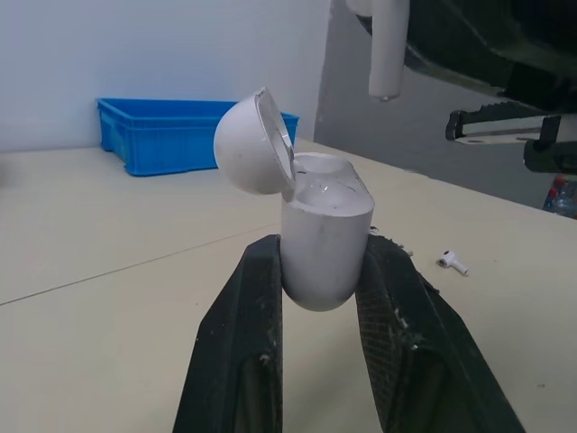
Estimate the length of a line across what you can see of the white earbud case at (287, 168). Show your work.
Real size: about 5.0 cm
Edges: (248, 96), (354, 290)
Apparent size = sqrt((354 - 248)^2 + (290 - 96)^2) = 221 px
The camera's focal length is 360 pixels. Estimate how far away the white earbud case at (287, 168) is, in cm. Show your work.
Distance = focal length * real size / apparent size = 360 * 5.0 / 221 = 8.1 cm
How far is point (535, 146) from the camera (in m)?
0.103
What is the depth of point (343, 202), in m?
0.076
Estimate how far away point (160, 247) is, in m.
0.321
